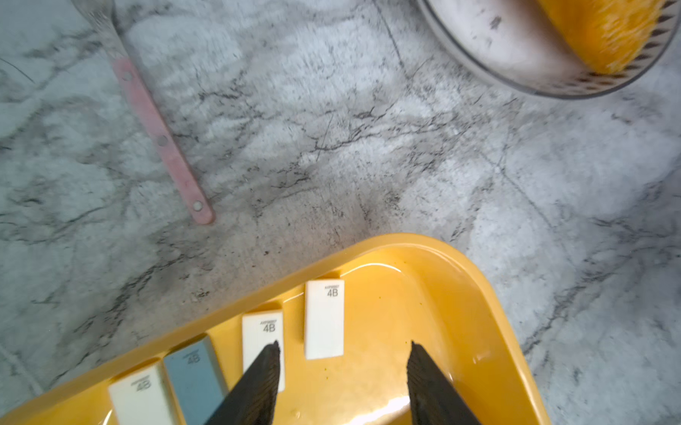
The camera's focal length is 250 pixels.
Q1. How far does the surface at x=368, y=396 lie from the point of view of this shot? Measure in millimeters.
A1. Approximately 167 mm.

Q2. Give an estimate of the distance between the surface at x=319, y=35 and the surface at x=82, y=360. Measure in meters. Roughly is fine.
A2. Approximately 0.25 m.

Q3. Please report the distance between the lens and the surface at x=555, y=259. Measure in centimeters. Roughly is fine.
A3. Approximately 19 cm.

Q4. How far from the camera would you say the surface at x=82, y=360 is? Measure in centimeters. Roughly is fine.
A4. Approximately 15 cm.

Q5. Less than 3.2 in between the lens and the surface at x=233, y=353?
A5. No.

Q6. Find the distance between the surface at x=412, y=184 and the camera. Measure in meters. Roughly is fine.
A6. Approximately 0.18 m.

